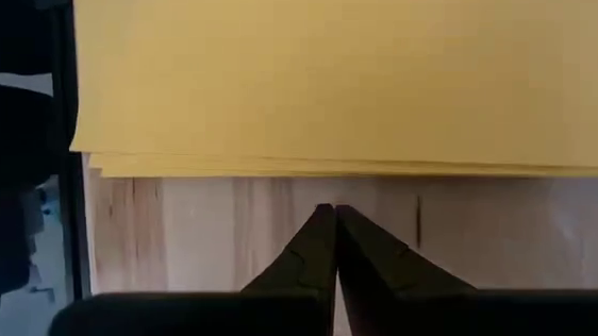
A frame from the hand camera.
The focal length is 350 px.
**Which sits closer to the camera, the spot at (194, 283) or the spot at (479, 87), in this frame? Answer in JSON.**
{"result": "spot at (479, 87)"}

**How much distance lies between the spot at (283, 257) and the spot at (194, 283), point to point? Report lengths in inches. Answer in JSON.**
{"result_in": 3.0}

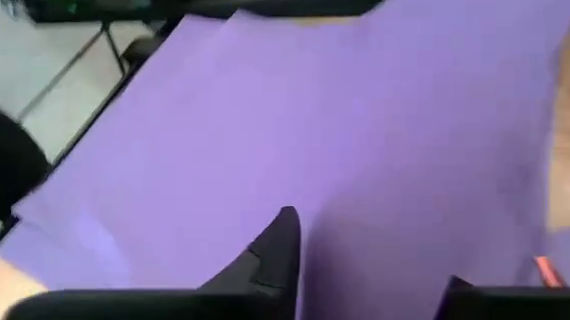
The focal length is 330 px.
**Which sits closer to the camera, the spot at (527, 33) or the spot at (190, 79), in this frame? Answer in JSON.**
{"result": "spot at (527, 33)"}

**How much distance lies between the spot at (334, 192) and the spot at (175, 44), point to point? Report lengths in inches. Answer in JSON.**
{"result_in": 8.7}

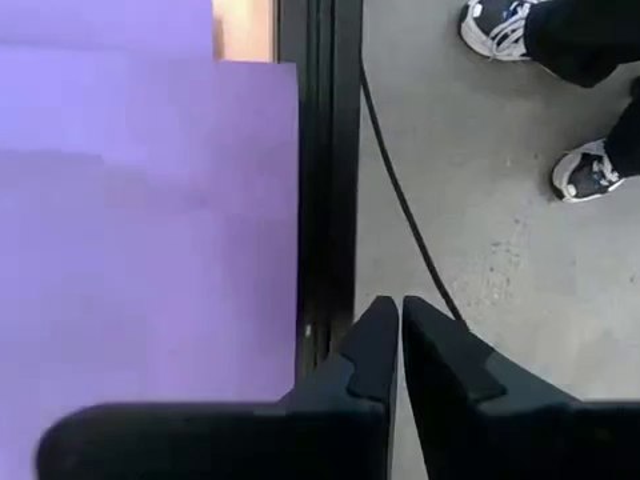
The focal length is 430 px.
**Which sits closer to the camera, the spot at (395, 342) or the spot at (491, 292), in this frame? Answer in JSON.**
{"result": "spot at (395, 342)"}

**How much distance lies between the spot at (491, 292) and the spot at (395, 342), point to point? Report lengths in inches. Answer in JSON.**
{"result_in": 30.8}

